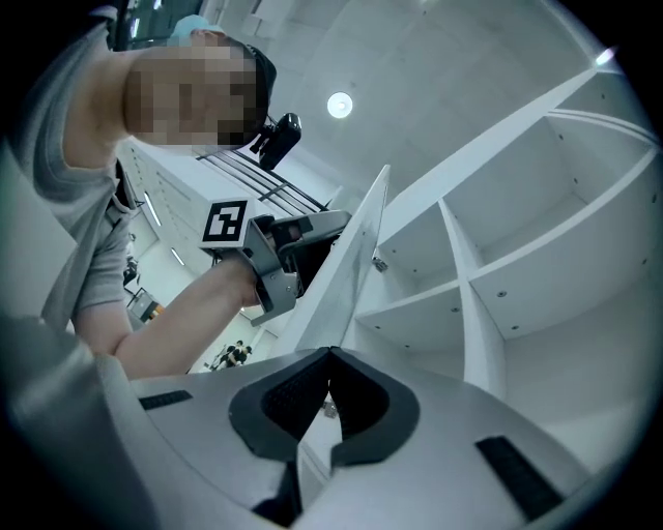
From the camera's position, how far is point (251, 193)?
6.671 feet

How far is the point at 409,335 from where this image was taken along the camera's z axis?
349 millimetres

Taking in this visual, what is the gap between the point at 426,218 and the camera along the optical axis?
1.402ft

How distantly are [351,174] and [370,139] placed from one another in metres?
0.88

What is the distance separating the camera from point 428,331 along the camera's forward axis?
30.3 centimetres

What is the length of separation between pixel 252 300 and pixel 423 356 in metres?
0.47

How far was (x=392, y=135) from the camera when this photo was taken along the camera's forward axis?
2.95 meters

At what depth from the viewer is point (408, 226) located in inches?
18.56

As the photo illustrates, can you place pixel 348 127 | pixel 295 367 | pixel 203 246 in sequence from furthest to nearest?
pixel 348 127 > pixel 203 246 > pixel 295 367

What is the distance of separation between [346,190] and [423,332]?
388.4 cm

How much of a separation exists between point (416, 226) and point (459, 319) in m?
0.33

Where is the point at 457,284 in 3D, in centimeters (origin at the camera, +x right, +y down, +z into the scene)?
(18.4, 2.1, 19.3)

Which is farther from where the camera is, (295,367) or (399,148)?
(399,148)

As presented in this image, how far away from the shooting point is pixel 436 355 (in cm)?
35.0

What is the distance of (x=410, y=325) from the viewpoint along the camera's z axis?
1.021ft

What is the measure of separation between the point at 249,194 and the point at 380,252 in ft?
6.63

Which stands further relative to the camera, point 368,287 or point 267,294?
point 368,287

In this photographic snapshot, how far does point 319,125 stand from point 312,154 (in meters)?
0.67

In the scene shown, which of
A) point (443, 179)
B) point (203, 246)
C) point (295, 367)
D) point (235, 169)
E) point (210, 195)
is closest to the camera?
point (295, 367)

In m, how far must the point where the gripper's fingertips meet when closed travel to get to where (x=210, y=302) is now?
0.14

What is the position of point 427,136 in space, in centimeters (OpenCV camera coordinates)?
(222.8, -311.7, 264.8)

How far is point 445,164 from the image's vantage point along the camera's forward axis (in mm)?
1096

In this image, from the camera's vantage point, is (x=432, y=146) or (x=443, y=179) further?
(x=432, y=146)

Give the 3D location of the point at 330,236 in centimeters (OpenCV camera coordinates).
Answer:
(-0.1, -4.2, 19.6)

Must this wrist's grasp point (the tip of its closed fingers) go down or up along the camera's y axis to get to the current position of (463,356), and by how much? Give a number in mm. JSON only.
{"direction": "down", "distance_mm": 159}

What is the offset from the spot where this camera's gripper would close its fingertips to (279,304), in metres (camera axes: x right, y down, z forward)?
(-0.055, -0.011, 0.070)

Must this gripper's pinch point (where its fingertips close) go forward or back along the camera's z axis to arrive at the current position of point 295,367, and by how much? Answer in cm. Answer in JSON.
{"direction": "back", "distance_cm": 3.4}
